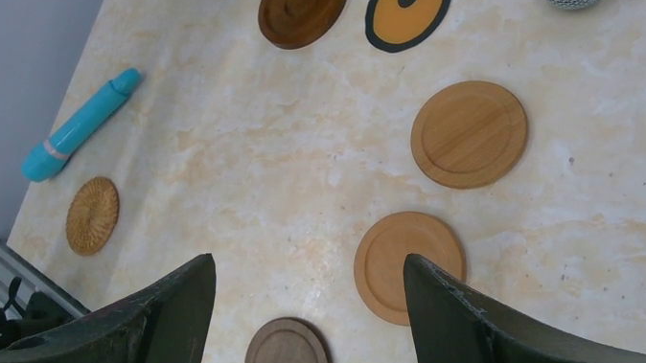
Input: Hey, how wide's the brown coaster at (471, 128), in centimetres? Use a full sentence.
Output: Edge to edge, the brown coaster at (471, 128) spans 8.8 centimetres.
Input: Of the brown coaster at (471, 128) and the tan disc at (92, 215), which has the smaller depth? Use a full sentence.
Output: Weighing the brown coaster at (471, 128) against the tan disc at (92, 215) for camera distance, the nearer is the brown coaster.
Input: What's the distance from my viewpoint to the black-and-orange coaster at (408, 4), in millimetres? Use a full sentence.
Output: The black-and-orange coaster at (408, 4) lies at roughly 390 millimetres from the camera.
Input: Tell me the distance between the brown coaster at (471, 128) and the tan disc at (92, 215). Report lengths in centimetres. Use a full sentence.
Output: The 3D distance between the brown coaster at (471, 128) and the tan disc at (92, 215) comes to 48.8 centimetres.
